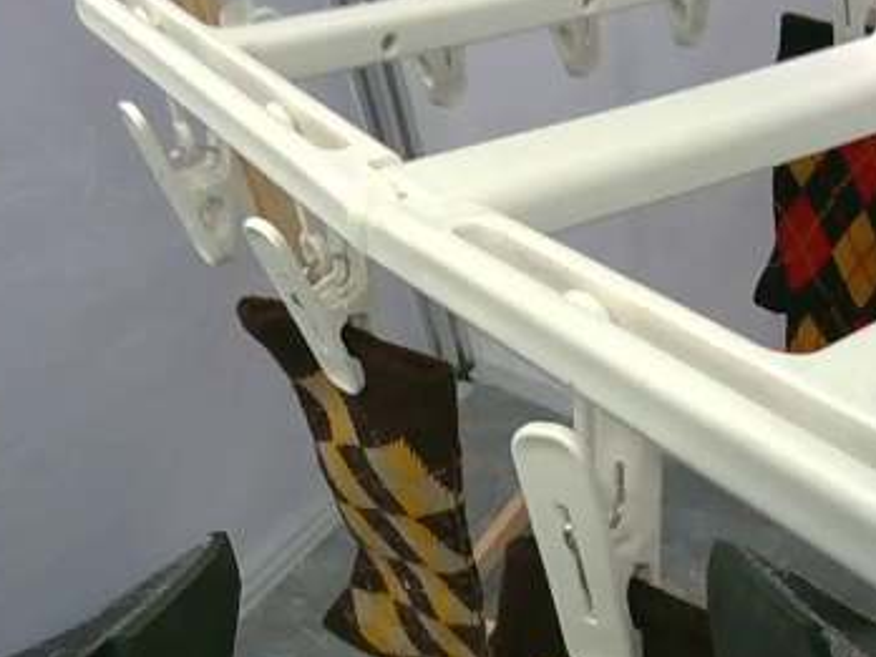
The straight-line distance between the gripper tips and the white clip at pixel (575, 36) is 221 millimetres.
